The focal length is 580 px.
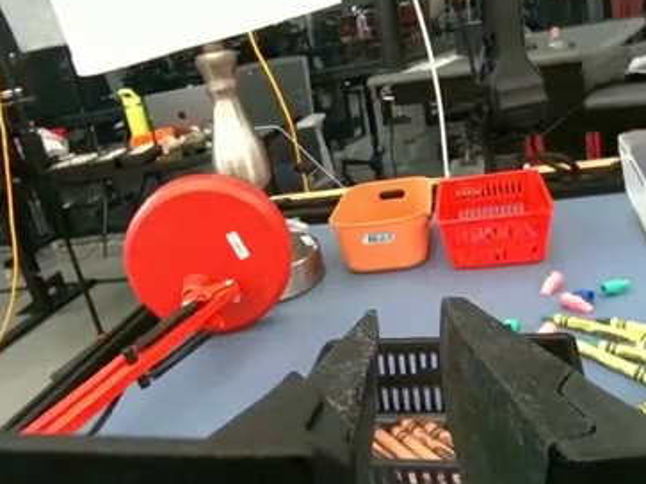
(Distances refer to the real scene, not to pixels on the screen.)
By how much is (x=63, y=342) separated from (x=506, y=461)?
2.741 meters

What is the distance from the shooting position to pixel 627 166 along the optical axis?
63.0 centimetres

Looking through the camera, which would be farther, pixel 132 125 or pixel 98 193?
pixel 98 193

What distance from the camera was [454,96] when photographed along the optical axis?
1.071 m

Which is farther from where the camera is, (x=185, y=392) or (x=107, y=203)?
(x=107, y=203)

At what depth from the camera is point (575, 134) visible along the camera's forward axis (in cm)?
99.5

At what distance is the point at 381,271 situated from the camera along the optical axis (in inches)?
23.88

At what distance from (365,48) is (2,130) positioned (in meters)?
1.902

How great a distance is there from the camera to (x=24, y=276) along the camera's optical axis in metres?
2.796

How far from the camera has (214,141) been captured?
1.892 ft

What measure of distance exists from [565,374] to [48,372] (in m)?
2.519

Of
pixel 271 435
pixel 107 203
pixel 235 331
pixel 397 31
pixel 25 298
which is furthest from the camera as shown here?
pixel 107 203

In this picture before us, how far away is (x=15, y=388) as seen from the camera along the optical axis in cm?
221.4

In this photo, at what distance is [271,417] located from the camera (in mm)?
65

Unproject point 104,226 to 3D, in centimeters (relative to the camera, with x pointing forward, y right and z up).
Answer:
(346.0, -129.3, 9.1)

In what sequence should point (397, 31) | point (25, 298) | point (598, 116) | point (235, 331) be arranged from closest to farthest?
point (235, 331), point (598, 116), point (397, 31), point (25, 298)

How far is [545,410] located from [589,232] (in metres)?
0.587

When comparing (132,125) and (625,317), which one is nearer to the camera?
(625,317)

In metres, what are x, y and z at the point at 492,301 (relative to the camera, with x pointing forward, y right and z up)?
(0.501, 0.149, -0.052)

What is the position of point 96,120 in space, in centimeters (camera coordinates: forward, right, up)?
(246.5, -95.6, 51.8)

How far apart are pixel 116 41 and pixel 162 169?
1611 millimetres

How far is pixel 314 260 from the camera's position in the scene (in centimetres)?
60.9

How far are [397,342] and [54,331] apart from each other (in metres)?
2.629
